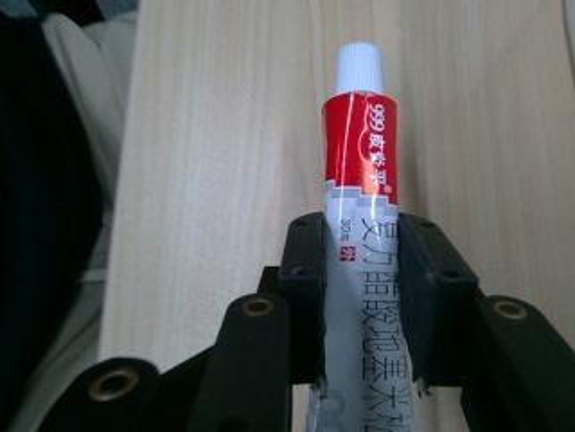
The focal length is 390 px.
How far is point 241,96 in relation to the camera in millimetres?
167

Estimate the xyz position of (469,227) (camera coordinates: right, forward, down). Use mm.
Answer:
(68, 141, 4)

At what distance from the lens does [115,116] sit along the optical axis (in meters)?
0.279

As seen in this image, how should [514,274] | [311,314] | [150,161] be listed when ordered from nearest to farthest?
[311,314]
[514,274]
[150,161]

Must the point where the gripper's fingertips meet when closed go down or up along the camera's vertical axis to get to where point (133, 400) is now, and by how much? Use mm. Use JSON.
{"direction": "down", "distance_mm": 18}

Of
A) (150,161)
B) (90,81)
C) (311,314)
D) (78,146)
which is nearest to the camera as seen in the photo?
(311,314)

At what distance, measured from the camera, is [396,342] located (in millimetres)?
79

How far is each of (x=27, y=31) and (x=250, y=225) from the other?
25.3 cm

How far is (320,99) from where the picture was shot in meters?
0.161

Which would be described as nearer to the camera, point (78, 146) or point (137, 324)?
point (137, 324)

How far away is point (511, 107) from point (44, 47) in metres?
0.300

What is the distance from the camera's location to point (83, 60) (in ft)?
0.934

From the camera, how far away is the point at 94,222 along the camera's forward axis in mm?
263

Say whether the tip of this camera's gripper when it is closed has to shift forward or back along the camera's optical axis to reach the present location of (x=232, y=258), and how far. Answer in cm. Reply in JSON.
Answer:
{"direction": "forward", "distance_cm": 3.9}

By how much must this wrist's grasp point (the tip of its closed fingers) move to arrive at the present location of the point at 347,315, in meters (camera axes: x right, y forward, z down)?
(-0.006, -0.031, 0.014)

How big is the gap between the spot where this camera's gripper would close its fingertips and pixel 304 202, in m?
0.044

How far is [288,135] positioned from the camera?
160 mm

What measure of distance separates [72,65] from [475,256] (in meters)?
0.288

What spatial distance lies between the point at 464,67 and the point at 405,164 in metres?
0.050

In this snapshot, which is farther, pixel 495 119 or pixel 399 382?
pixel 495 119

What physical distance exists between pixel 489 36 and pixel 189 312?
16.5 centimetres

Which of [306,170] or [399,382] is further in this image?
[306,170]

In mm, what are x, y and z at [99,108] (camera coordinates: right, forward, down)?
(-128, 279, -73)

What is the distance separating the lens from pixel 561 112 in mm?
146

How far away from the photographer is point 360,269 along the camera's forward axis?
0.274 feet

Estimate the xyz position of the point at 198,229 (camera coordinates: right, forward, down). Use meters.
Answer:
(-0.034, 0.155, 0.005)

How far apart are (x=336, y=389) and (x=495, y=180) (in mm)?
108
